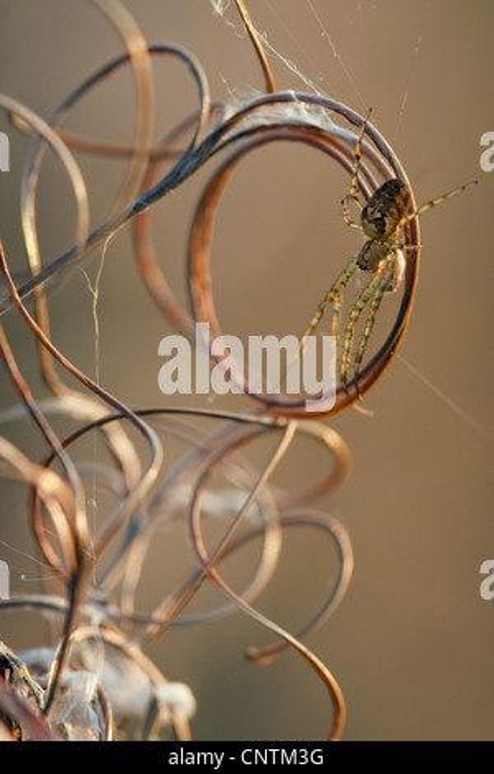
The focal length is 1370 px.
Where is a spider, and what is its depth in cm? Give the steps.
Pixel: (372, 256)
Endpoints: (343, 384), (369, 111)
Span in pixels = √((369 - 343)² + (384 - 111)²) = 274 px
Real span ≈ 1.7 cm
Distance from the camera = focal length × real span / span in pixels = 1370 × 1.7 / 274 = 8.5 cm
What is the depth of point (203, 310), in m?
0.087
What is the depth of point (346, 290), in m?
0.103
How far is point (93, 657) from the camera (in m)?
0.092
